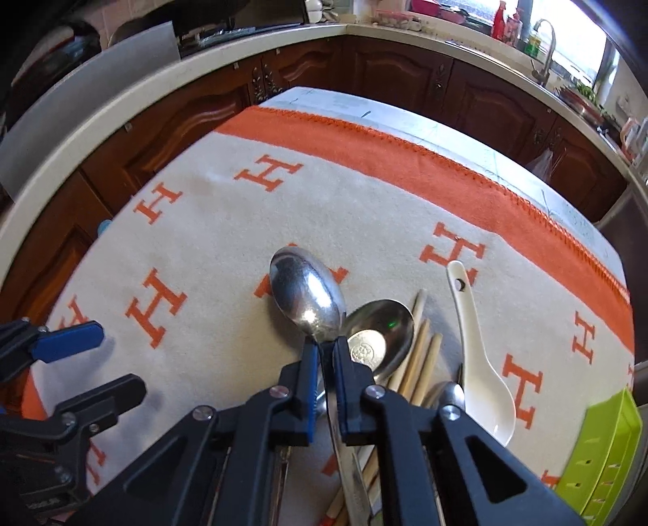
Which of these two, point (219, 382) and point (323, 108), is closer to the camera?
point (219, 382)

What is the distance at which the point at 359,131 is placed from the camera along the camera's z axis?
243mm

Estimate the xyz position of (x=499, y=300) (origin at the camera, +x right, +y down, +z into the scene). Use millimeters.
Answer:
(131, 16, 152)

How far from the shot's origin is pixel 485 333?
0.14m

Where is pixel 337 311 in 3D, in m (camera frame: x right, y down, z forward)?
(0.007, 0.018, 0.133)

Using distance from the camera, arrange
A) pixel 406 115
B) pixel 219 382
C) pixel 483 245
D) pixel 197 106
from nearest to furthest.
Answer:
1. pixel 219 382
2. pixel 483 245
3. pixel 406 115
4. pixel 197 106

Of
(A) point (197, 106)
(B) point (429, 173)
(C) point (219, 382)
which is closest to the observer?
(C) point (219, 382)

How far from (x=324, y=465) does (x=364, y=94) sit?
37.37 inches

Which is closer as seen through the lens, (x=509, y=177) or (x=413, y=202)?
(x=413, y=202)

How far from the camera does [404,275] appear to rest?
0.16 m

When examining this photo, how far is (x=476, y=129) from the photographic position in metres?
0.59

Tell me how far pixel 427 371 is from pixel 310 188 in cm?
16.3

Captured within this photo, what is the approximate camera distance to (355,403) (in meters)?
0.08

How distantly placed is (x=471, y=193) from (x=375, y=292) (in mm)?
153

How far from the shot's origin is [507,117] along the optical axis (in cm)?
48.6

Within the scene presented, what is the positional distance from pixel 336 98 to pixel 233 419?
40.1cm

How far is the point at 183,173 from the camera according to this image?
21.4 centimetres

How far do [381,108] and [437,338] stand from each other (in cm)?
32.2

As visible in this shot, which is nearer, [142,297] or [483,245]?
[142,297]

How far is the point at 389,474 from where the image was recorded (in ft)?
0.15

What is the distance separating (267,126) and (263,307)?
228 mm

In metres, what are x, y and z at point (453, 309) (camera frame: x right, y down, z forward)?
(0.086, 0.020, 0.149)

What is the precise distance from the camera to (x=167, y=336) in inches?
5.46
